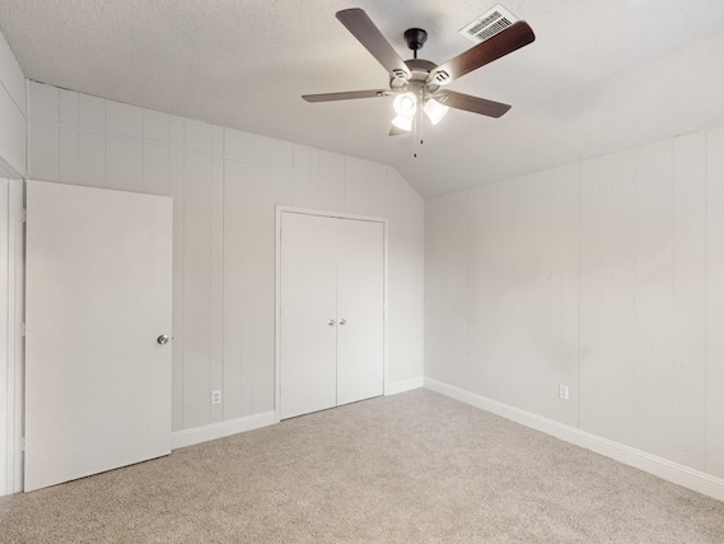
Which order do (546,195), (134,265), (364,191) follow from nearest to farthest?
(134,265), (546,195), (364,191)

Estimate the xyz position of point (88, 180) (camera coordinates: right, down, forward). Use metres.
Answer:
(-1.96, -0.66, 2.72)

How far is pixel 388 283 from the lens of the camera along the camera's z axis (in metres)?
4.35

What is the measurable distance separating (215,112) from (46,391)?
2.28m

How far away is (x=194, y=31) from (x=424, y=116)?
5.49 feet

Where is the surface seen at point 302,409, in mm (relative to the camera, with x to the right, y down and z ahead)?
(-583, 1340, 3712)

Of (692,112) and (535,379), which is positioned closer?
(692,112)

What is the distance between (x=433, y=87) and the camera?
1.86m

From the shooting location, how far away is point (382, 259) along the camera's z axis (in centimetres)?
431

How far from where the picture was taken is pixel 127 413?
274cm

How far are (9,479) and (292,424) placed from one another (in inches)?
75.9

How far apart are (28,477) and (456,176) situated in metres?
4.16

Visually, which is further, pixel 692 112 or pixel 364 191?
pixel 364 191

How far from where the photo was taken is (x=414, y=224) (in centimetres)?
457

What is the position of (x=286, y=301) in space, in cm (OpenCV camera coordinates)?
(-71, 28, 362)

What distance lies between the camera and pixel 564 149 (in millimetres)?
3113

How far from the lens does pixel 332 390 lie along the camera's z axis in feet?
12.8

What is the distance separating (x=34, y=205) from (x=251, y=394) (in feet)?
6.96

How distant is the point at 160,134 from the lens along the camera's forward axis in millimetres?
2985

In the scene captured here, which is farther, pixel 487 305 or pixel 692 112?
pixel 487 305

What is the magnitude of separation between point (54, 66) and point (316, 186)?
6.90 feet

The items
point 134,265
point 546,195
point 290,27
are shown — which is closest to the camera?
point 290,27

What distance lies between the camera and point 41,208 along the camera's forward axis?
2451mm
